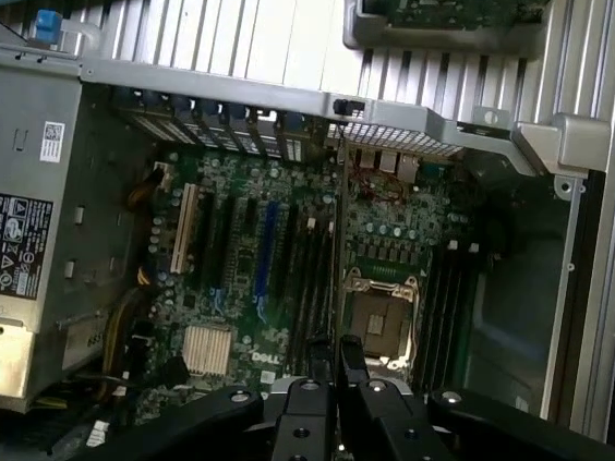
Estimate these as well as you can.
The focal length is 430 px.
In this photo, of pixel x=422, y=199 and pixel x=392, y=424, the one closer to the camera is pixel x=392, y=424.
The distance between the lens and pixel x=21, y=71 is 27 cm.
Measured in 3D, the distance from pixel x=392, y=424 to pixel x=422, y=199 is 35 cm.
The actual distance between pixel x=404, y=422 and pixel x=197, y=155 is close to 37 cm.
The segment joining pixel x=472, y=419 and pixel x=21, y=71 has a length of 32 cm.
